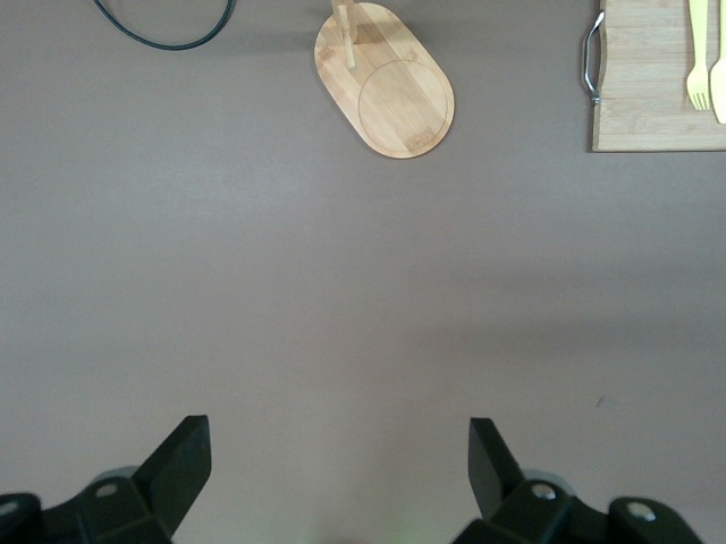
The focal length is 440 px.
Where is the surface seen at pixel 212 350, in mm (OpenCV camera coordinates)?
(-226, 109, 645)

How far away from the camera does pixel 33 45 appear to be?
1.966 ft

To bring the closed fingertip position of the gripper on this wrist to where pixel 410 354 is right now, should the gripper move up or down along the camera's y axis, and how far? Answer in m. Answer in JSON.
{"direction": "down", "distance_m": 0.050}

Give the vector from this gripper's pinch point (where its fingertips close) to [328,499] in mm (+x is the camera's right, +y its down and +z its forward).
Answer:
(-48, 279, 505)

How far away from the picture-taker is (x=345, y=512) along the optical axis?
671 millimetres

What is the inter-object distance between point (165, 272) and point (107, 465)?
318 mm

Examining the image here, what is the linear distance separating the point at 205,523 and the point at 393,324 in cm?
42.9

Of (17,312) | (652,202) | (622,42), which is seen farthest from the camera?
(17,312)

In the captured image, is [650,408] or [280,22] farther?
[650,408]

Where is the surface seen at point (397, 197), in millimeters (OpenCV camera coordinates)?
(43, -110, 613)

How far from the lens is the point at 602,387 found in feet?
2.093

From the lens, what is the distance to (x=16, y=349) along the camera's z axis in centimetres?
65.1

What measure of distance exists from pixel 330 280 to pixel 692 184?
0.518 m

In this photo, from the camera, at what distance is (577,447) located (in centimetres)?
64.9

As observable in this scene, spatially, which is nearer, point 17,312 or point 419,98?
point 419,98

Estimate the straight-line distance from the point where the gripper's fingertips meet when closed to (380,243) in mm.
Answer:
471

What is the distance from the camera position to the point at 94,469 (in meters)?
0.673

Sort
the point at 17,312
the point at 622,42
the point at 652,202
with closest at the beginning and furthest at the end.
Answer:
the point at 622,42 < the point at 652,202 < the point at 17,312

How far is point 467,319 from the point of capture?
631 mm

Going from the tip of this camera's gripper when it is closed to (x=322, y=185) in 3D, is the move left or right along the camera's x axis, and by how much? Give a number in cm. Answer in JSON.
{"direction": "left", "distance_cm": 5.1}

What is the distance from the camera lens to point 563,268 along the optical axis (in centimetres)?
61.9

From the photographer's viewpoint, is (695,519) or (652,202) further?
(695,519)

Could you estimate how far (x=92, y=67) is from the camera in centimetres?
60.1

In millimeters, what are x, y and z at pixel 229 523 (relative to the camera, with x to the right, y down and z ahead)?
(-213, 383, 678)

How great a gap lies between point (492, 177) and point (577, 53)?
0.195 m

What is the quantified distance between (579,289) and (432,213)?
23.5 cm

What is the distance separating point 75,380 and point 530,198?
2.353ft
